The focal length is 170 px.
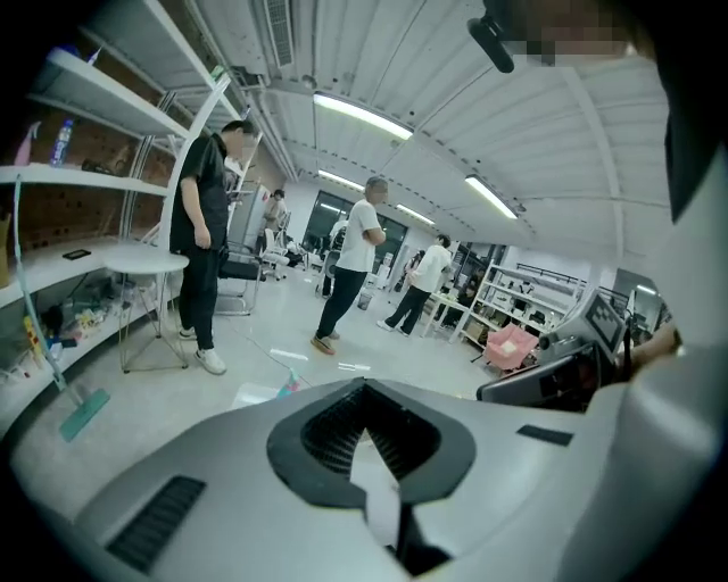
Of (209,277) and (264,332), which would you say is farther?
(264,332)

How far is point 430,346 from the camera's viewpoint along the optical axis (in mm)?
2639

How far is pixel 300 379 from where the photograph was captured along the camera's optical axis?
114.0 cm

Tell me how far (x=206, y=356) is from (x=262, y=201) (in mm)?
2700

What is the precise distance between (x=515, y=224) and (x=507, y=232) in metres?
0.889

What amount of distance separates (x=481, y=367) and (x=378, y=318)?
1982 mm

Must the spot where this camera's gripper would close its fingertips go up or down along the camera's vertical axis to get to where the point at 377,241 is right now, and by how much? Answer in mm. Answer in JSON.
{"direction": "up", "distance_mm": 488}

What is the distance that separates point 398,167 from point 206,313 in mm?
3859

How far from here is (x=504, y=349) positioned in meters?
2.237

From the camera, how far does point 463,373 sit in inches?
81.03

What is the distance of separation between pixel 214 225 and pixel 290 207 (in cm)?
473.9

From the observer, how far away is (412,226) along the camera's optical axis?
513.5 cm

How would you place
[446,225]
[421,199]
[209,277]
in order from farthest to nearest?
[446,225] → [421,199] → [209,277]

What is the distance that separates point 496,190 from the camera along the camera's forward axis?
7.527 feet

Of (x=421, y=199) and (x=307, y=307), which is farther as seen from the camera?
(x=421, y=199)

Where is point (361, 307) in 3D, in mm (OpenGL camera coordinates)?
(-20, -225, -3232)

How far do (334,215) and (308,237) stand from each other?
1.048 metres

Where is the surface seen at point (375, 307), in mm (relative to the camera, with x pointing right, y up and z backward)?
(294, -256, -3665)

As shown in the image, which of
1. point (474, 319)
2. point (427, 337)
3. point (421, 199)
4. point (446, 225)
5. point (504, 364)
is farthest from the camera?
point (446, 225)

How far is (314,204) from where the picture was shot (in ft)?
15.463

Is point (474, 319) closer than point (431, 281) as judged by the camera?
No

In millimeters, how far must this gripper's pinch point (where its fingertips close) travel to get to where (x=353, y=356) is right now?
1655

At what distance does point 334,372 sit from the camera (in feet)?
4.423

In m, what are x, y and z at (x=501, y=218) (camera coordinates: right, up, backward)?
(3.097, 1.720, -3.036)

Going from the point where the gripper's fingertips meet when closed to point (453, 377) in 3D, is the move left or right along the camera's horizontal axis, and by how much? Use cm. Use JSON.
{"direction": "right", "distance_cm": 111.6}

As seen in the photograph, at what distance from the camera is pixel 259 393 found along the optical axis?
0.488 meters

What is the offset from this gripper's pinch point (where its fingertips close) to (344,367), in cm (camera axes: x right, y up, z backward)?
(-16.8, -58.7, -134.3)
